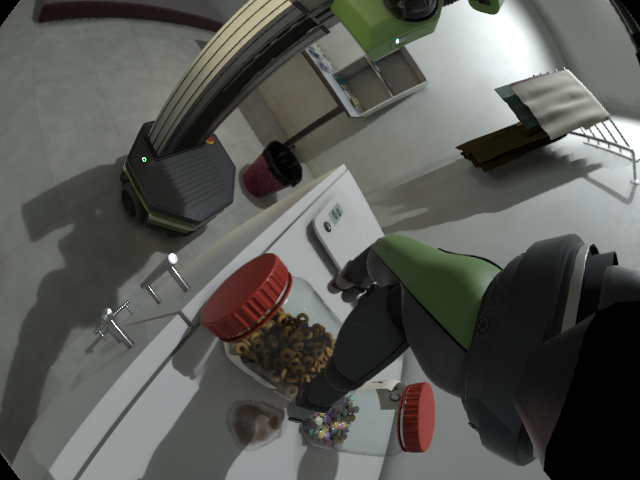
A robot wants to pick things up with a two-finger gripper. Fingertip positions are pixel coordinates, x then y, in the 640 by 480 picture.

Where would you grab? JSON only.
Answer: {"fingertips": [[230, 249], [268, 340]]}

